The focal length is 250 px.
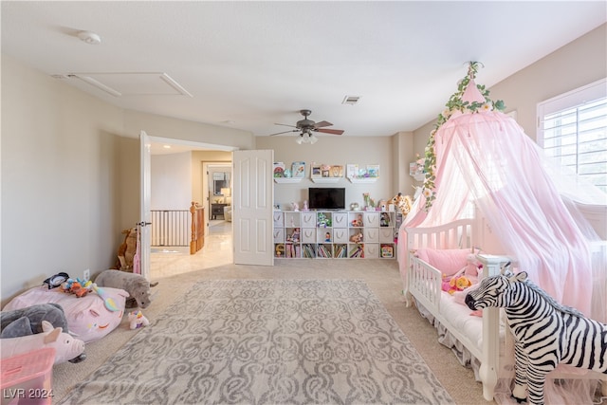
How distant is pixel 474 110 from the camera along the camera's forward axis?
2.07 metres

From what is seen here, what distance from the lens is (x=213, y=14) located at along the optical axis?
1.67 metres

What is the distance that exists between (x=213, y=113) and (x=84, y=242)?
242cm

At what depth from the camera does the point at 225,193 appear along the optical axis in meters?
11.7

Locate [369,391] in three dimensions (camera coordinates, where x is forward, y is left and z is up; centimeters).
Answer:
(166, -44, -127)

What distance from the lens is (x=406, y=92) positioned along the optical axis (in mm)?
3031

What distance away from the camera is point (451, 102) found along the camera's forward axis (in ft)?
7.27

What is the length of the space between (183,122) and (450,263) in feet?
14.3

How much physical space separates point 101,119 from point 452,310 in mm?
4572

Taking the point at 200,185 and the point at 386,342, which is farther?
the point at 200,185

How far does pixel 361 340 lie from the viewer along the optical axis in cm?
223

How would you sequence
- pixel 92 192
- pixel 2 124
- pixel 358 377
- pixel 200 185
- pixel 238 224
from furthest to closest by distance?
1. pixel 200 185
2. pixel 238 224
3. pixel 92 192
4. pixel 2 124
5. pixel 358 377

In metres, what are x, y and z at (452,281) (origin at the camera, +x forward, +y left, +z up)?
(2.39, -1.44, -0.76)

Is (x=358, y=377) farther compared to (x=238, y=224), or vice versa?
(x=238, y=224)

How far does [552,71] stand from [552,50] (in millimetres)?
167

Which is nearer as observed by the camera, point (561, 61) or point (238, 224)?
point (561, 61)

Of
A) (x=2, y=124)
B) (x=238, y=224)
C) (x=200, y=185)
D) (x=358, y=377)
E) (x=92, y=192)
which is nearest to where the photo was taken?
(x=358, y=377)

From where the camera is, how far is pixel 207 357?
201 cm

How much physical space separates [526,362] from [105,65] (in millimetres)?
4023

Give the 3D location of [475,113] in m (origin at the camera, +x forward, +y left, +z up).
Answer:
(2.07, -1.44, 0.74)

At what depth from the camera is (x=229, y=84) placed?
9.14ft

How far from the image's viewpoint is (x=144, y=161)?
339cm

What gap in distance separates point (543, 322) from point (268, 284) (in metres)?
3.01
